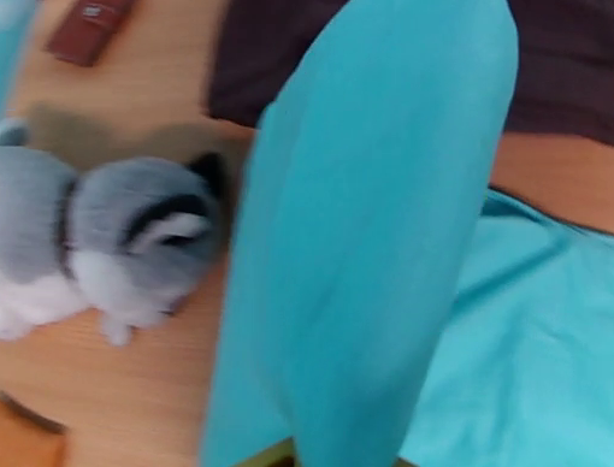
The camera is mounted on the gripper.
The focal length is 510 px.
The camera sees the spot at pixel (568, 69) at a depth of 0.280 m.
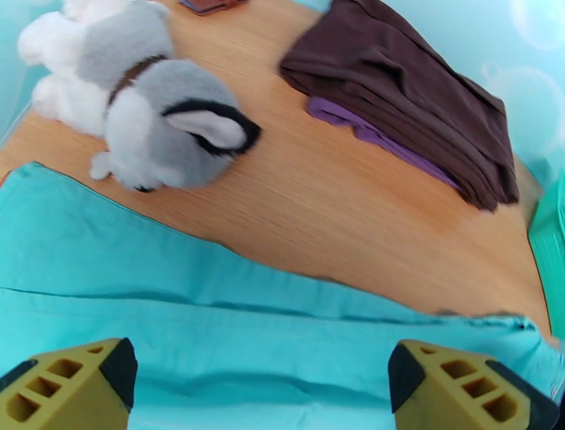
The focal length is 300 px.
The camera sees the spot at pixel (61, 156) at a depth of 0.238 m.
